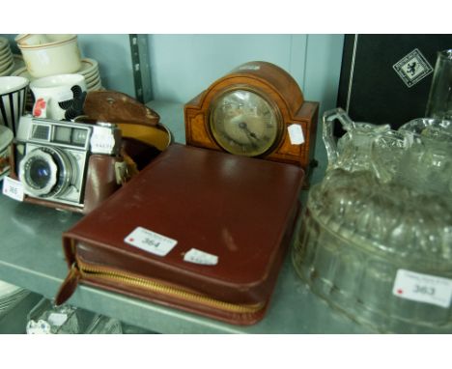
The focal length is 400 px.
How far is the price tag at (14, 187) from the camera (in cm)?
64.9
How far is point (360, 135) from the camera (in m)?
0.563
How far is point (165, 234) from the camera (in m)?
0.503
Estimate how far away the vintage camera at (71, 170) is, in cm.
61.5
